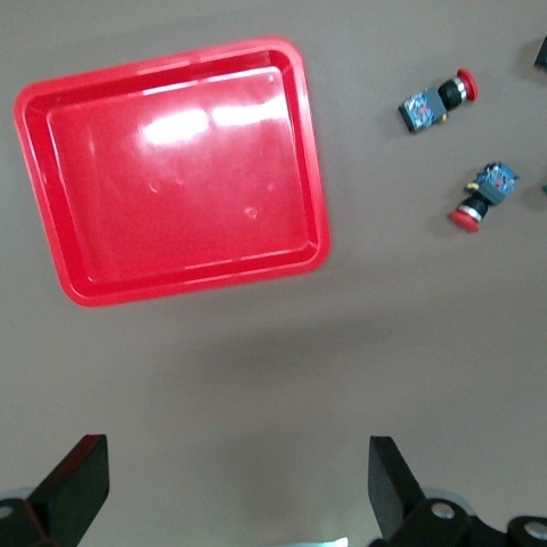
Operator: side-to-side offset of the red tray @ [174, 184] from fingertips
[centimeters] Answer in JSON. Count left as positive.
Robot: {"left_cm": 10.2}
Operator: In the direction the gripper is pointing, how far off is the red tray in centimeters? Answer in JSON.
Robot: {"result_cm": 38.2}
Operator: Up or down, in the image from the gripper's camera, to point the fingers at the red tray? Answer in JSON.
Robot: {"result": "up"}
